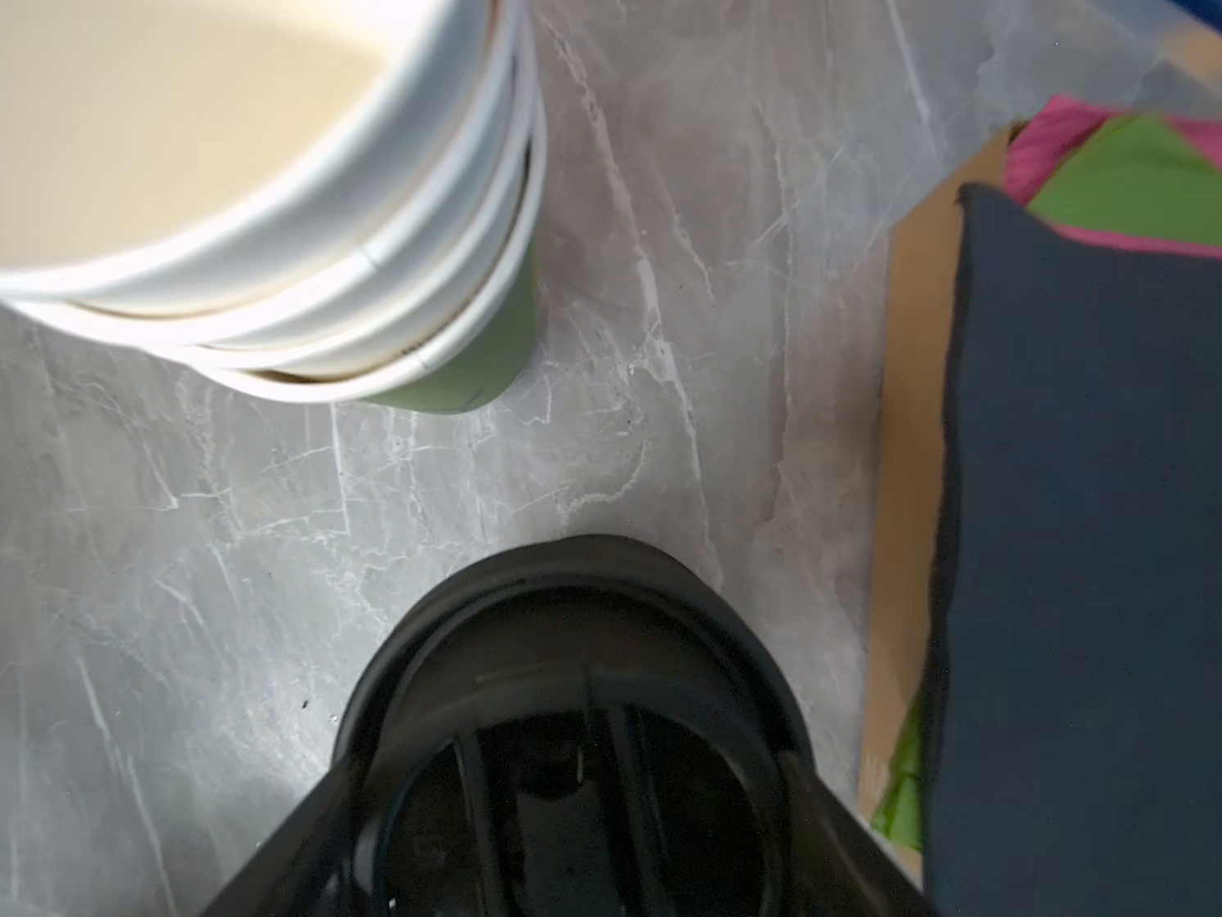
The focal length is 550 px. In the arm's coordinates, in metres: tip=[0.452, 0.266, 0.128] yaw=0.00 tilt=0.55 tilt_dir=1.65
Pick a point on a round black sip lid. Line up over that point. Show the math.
Round black sip lid: at (569, 806)
Where the gripper would land: (565, 782)
Gap right in the picture: about 0.001 m
Gap up in the picture: about 0.003 m
Picture right, in the arm's axes = (cos(yaw), sin(yaw)) = (cos(0.00), sin(0.00)) = (1.000, 0.000)
Picture up, in the arm's axes = (-sin(yaw), cos(yaw)) = (0.000, 1.000)
Move = gap right * picture right + gap up * picture up = 0.001 * (1.000, 0.000) + 0.003 * (0.000, 1.000) = (0.001, 0.003) m
New position = tip + move = (0.452, 0.266) + (0.001, 0.003) = (0.453, 0.269) m
Length of the move = sqrt(0.001^2 + 0.003^2) = 0.003 m
Lined up to begin with (within 0.02 m)? 0.003 < 0.02, so yes
